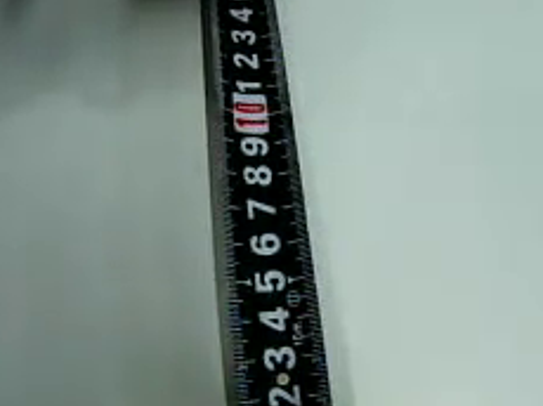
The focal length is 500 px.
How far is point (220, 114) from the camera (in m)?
0.135
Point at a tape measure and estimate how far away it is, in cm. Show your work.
Location: (267, 277)
Edge pixels: (217, 234), (306, 222)
Span in the image = sqrt((306 - 217)**2 + (234 - 222)**2) = 90 px
Real span ~ 2.2 cm
Distance = focal length * real span / span in the image = 500 * 2.2 / 90 = 12.2 cm
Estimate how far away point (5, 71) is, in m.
0.165
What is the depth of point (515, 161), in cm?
15.1
